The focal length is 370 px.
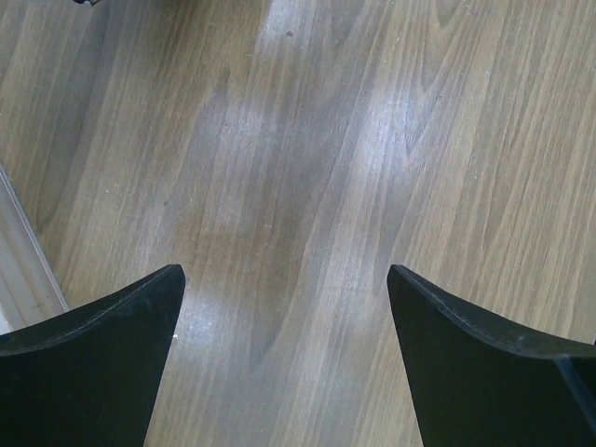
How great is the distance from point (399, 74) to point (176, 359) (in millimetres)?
240

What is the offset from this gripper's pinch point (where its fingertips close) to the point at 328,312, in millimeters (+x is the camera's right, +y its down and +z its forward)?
(25, 38, 97)

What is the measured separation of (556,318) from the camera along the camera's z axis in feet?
0.883

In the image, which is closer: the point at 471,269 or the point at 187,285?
the point at 187,285

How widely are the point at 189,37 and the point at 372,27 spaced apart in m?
0.119

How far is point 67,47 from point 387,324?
0.269 metres

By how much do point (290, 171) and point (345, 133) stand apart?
0.149 ft

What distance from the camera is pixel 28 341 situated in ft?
0.246

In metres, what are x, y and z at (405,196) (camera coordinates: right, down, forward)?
(0.072, -0.022, 0.249)

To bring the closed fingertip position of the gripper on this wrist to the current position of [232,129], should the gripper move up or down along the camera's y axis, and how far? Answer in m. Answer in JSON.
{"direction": "up", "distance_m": 0.081}

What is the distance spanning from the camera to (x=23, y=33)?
21.4cm

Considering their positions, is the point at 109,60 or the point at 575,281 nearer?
the point at 109,60

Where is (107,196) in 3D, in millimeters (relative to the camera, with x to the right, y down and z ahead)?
(-120, -19, 225)

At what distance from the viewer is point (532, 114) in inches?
10.18

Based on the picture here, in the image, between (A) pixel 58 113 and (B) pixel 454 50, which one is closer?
(A) pixel 58 113

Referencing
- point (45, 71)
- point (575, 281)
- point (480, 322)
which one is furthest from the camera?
point (575, 281)

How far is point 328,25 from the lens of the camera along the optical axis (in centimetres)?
23.7

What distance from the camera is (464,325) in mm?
85

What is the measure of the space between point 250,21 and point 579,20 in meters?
0.235

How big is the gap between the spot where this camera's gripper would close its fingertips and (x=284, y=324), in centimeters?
10.4

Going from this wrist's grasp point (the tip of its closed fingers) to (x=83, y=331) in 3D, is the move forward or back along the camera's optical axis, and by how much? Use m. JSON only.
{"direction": "back", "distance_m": 0.066}

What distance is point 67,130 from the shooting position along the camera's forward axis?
0.220 meters

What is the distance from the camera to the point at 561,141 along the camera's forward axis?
263mm

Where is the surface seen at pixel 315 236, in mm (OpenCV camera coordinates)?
(10, 5, 243)

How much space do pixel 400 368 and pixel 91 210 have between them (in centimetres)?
23.0

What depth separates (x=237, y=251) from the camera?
0.236 meters

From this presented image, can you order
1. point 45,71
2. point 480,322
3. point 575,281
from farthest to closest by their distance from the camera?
point 575,281 → point 45,71 → point 480,322
